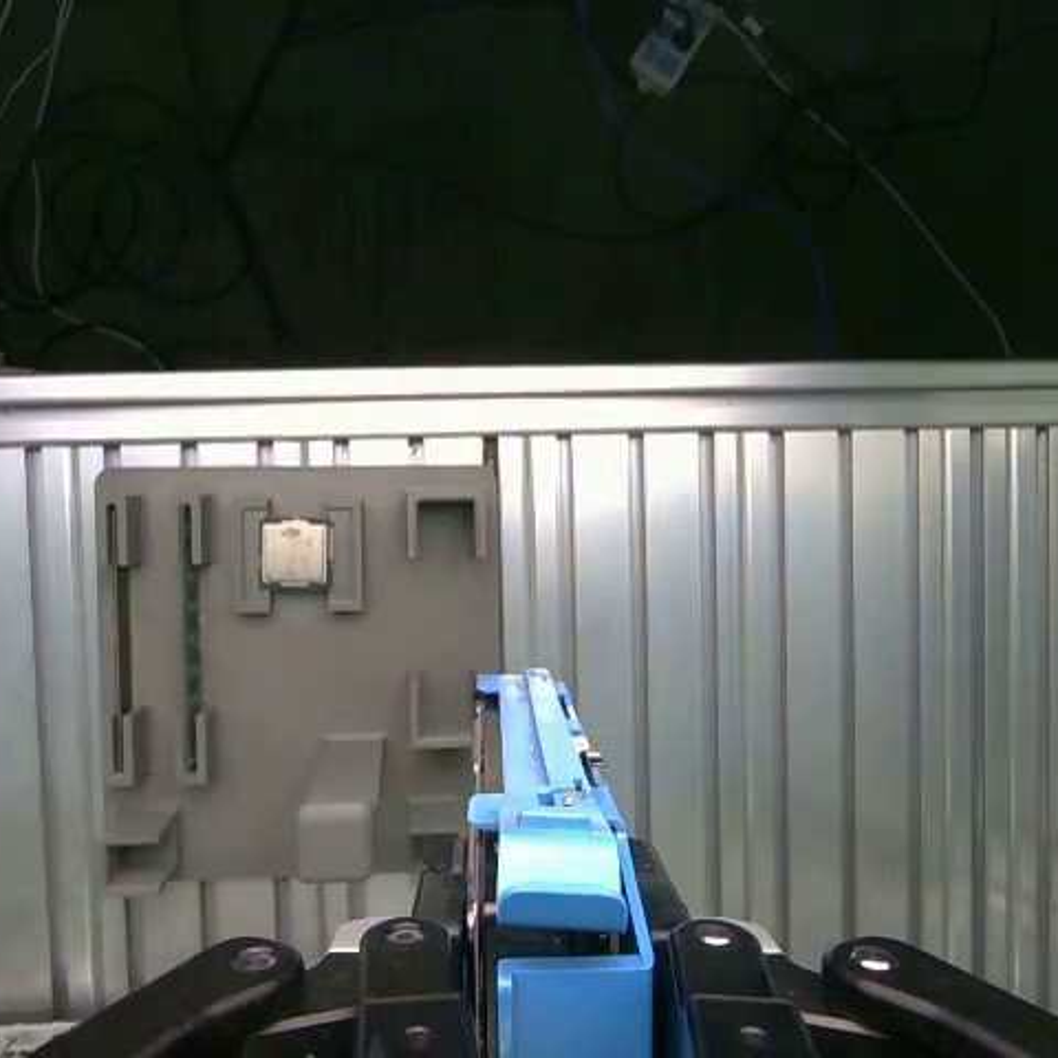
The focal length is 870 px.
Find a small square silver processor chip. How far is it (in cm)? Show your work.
Pixel: (296, 545)
Opposite edges: (295, 519), (295, 589)
Span in the image = 589 - 519 = 70 px
Real span ≈ 3.6 cm
Depth = focal length × real span / span in the image = 870 × 3.6 / 70 = 44.7 cm
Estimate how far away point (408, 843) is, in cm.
46.3
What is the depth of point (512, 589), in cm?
47.7
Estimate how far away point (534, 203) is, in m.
1.308
